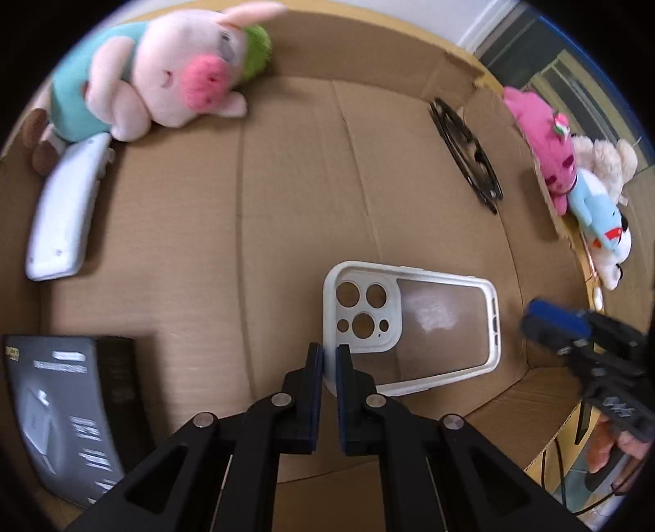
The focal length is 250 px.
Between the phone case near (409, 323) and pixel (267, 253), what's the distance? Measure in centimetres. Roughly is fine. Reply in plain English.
The vector from the phone case near (409, 323) to pixel (267, 253) has a length of 10 cm.
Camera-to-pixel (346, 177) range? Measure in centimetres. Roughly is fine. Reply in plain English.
Pixel (346, 177) has a depth from the camera of 17 cm.
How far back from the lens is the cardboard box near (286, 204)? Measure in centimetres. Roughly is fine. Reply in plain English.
The distance between the camera and the cardboard box near (286, 204) comes out to 15 cm.
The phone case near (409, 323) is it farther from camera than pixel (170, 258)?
yep
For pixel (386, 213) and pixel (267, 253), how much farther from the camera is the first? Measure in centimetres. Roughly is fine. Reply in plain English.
Pixel (386, 213) is farther from the camera than pixel (267, 253) by 3 cm.
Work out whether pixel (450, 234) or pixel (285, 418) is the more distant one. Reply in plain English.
Seen from the camera, of pixel (450, 234) and pixel (285, 418) the further one is pixel (450, 234).
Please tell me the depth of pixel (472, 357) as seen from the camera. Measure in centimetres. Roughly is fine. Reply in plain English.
Measured from the camera, pixel (472, 357) is 17 cm away.
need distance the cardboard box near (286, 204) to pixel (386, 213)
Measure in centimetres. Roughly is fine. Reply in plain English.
Going straight from the cardboard box near (286, 204) to pixel (386, 213) covers 7 cm.
